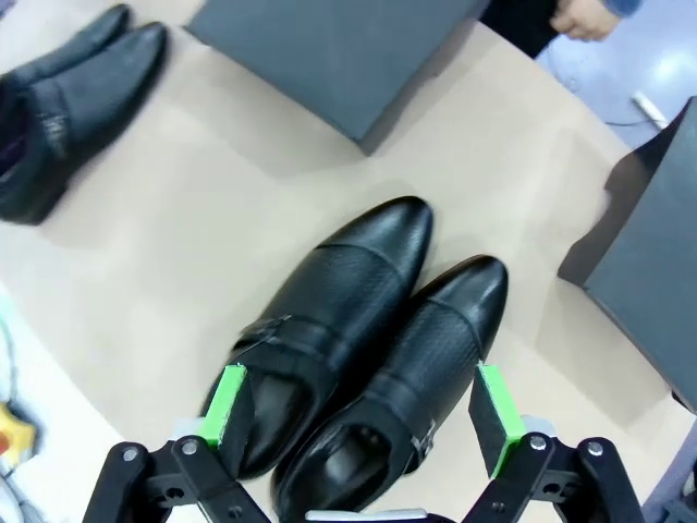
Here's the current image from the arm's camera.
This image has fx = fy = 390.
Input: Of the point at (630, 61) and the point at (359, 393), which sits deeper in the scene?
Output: point at (630, 61)
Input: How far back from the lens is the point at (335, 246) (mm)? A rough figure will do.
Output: 306
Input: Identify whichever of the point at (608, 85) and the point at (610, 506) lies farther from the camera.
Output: point at (608, 85)
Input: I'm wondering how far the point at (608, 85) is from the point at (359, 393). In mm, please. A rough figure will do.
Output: 1976
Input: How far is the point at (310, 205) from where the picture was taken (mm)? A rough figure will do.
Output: 348
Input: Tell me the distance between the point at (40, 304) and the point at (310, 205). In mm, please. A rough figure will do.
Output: 319
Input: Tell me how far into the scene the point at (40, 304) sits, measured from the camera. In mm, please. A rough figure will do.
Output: 337
